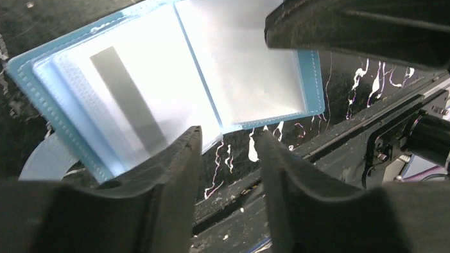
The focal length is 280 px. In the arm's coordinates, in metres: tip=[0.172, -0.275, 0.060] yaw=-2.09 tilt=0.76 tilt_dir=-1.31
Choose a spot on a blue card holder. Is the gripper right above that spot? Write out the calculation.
Blue card holder: at (178, 41)
Where the gripper would land: (198, 112)
Error right in the image ≈ -0.012 m
Error up in the image ≈ 0.046 m
Image right, in the arm's axes = (cos(yaw), sin(yaw)) = (cos(-2.09), sin(-2.09)) = (-0.496, -0.868)
Image up, in the arm's axes = (-sin(yaw), cos(yaw)) = (0.868, -0.496)
Move = error right · image right + error up · image up = -0.012 · (-0.496, -0.868) + 0.046 · (0.868, -0.496) = (0.046, -0.012) m
Goal = tip + move = (0.172, -0.275) + (0.046, -0.012) = (0.218, -0.287) m
Length of the move = √(0.046² + (-0.012)²) = 0.048 m
Lined up (within 0.02 m)? 0.048 ≥ 0.02, so no
